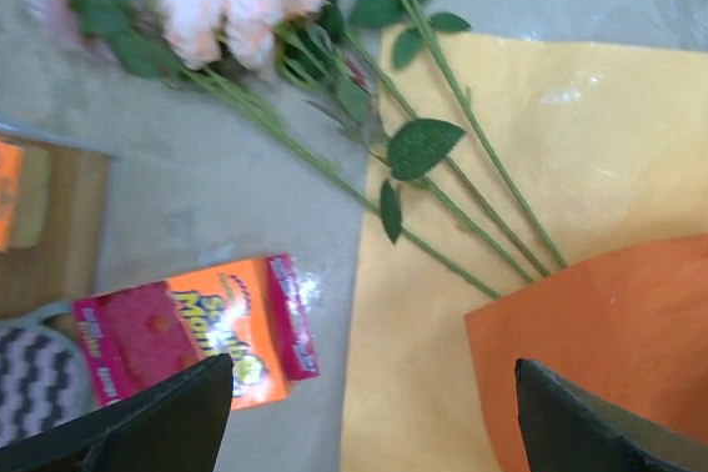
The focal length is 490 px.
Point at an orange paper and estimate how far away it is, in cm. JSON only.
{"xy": [6, 155], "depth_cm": 30.8}
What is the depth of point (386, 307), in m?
0.382
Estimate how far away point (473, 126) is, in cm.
36.4
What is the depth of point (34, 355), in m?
0.349
